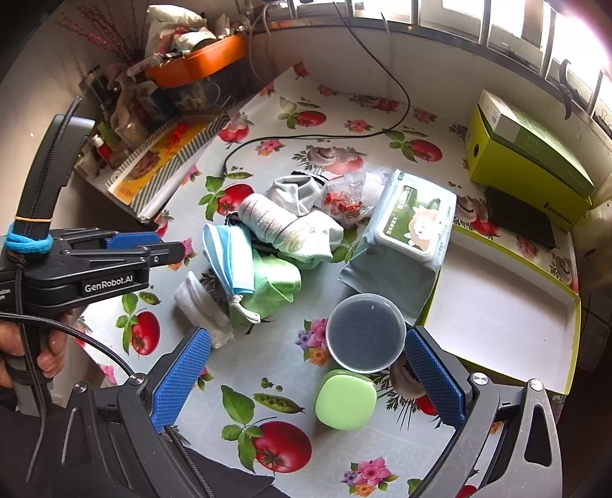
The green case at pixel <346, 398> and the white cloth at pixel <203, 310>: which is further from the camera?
the white cloth
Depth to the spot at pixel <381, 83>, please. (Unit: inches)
16.0 in
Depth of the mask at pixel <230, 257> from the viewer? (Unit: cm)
23.5 cm
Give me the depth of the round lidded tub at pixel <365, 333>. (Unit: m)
0.190 m
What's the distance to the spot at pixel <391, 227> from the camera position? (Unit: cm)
22.3 cm
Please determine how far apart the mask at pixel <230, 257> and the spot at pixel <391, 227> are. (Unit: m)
0.166 m
